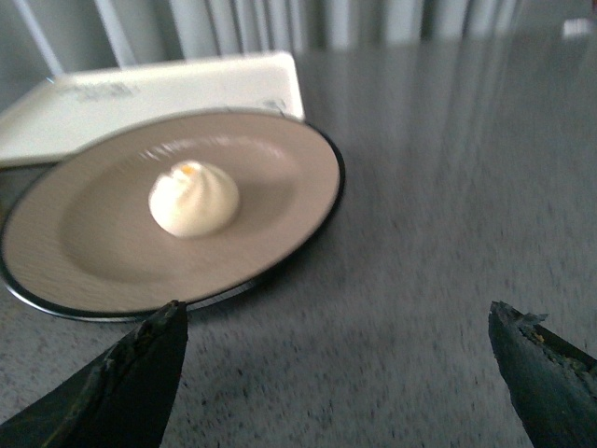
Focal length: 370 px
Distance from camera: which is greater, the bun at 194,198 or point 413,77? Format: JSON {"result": "point 413,77"}
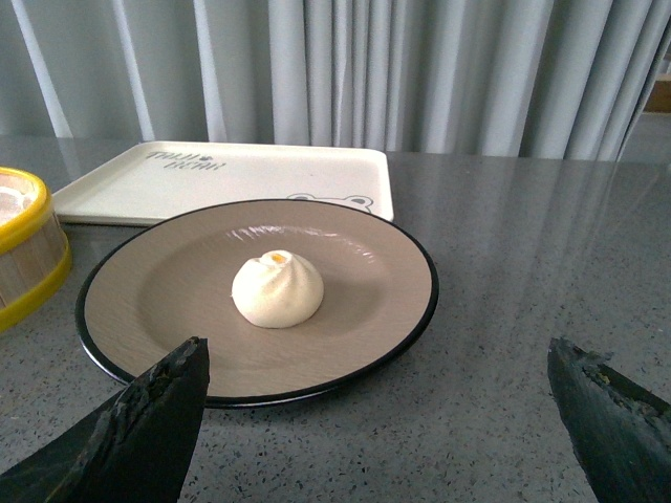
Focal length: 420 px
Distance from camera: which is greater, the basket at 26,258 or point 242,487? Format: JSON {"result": "basket at 26,258"}
